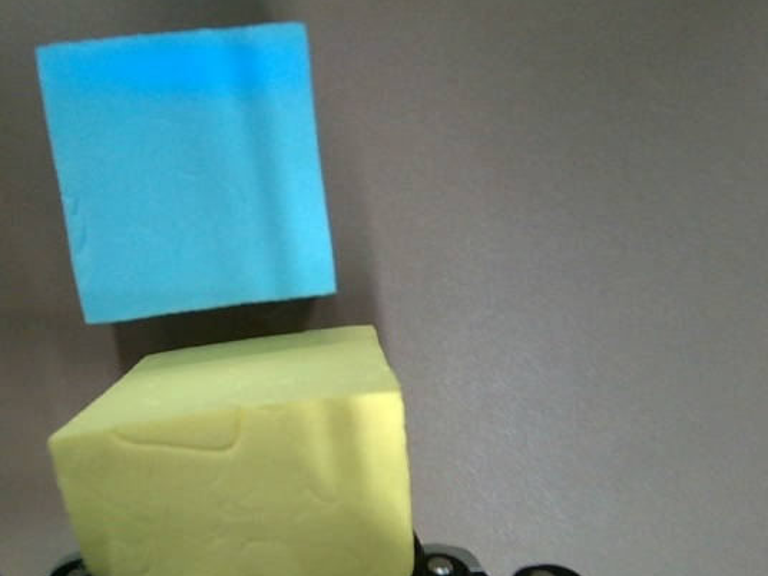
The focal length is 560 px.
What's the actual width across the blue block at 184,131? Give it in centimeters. Roughly 5.7 centimeters
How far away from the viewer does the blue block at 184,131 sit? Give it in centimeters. Roughly 11.9 centimeters
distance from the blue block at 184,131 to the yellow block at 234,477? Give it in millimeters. Roughly 72 millimeters
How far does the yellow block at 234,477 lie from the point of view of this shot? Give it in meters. Roughly 0.099 meters
